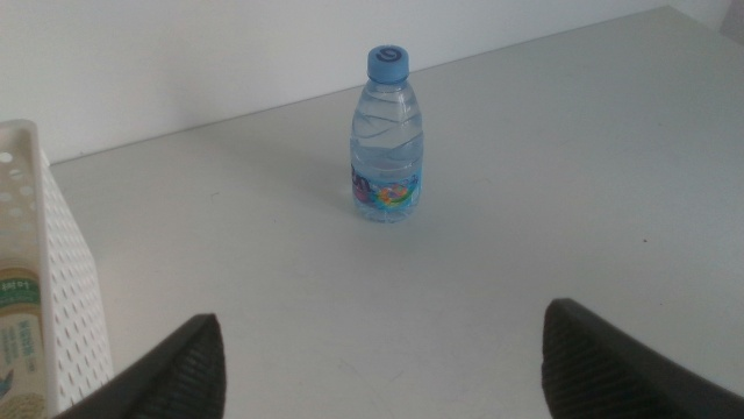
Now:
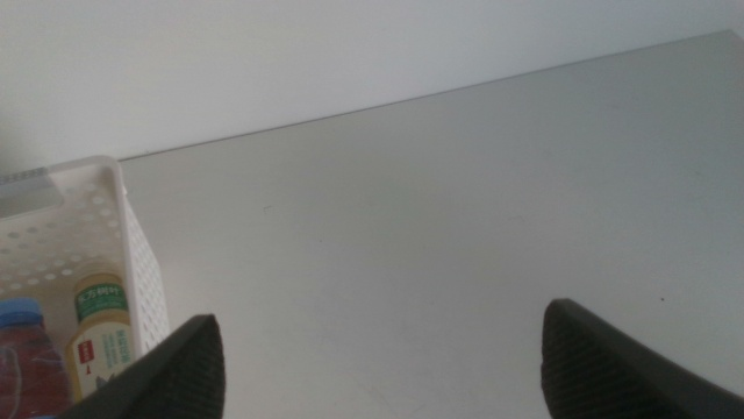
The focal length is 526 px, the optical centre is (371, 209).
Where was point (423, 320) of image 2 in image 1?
[389, 288]
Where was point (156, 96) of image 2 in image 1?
[87, 86]
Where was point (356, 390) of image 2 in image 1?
[319, 365]
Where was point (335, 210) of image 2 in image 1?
[287, 192]
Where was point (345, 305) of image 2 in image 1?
[303, 281]
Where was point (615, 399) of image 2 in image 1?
on the gripper
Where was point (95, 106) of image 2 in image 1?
[21, 99]
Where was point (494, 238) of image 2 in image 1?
[457, 203]
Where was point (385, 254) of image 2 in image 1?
[343, 228]
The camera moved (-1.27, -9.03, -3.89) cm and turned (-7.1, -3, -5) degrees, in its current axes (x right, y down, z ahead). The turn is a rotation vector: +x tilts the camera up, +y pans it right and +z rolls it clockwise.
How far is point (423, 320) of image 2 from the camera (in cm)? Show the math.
Same point in image 1: (389, 288)
Lens distortion: small
Without the rotation = (389, 288) rotated by (7.1, 3, 5) degrees = (412, 225)
Parallax in y = 225 - 320 = -95 px
Pixels from centre = 225 - 209 = 16 px
Depth = (focal length * move down - pixels from centre * move ahead) / parallax = (526 * (-9.03) - 16 * (-3.89)) / (-95) = (-4749.78 - (-62.24)) / (-95) = -4687.54 / (-95) = 49.3 cm
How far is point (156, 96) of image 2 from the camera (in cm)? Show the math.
Same point in image 1: (87, 86)
Lens distortion: small
Without the rotation = (87, 86) rotated by (7.1, 3, 5) degrees = (126, -5)
Parallax in y = -5 - 96 = -101 px
Pixels from centre = -5 - 209 = -214 px
Depth = (focal length * move down - pixels from centre * move ahead) / parallax = (526 * (-9.03) - (-214) * (-3.89)) / (-101) = (-4749.78 - 832.46) / (-101) = -5582.24 / (-101) = 55.3 cm
